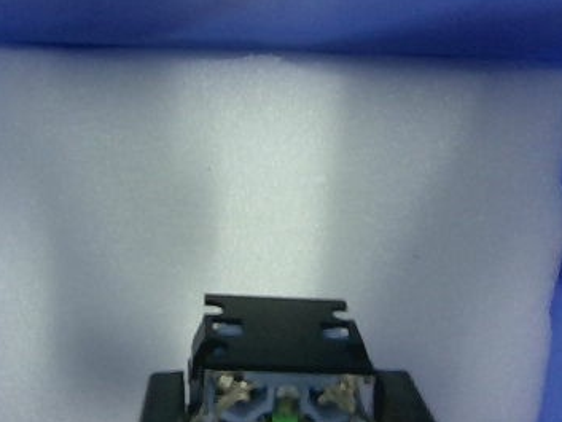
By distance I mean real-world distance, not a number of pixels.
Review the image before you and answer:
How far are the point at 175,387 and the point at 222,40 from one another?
0.086 meters

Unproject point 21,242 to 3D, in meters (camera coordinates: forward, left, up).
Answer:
(0.200, 0.071, -0.009)

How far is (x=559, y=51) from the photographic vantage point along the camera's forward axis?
0.194 meters

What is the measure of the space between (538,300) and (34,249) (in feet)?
0.473

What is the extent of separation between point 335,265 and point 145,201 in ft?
0.184

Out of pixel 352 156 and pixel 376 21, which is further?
pixel 352 156

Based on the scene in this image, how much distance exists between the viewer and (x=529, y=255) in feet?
0.709

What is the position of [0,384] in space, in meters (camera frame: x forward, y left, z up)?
(0.212, 0.081, -0.050)

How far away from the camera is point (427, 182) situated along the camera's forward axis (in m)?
0.207

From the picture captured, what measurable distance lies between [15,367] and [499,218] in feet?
0.471

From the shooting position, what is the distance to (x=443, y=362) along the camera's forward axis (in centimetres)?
22.4

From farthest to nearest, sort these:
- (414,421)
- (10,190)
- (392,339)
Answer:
1. (392,339)
2. (10,190)
3. (414,421)

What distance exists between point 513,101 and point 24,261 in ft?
0.463

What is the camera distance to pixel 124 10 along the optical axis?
16.6cm

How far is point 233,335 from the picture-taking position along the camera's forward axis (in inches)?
6.37

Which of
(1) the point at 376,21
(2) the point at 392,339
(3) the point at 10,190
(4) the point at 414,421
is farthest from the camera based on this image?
(2) the point at 392,339

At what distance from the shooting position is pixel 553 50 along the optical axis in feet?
0.637

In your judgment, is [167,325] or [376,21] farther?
[167,325]

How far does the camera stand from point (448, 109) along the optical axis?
0.661 feet

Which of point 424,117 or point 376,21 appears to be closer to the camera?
point 376,21

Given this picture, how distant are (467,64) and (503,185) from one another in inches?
1.40

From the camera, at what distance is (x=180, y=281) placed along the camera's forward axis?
0.208m

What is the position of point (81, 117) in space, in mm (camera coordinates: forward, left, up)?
(192, 53, 25)
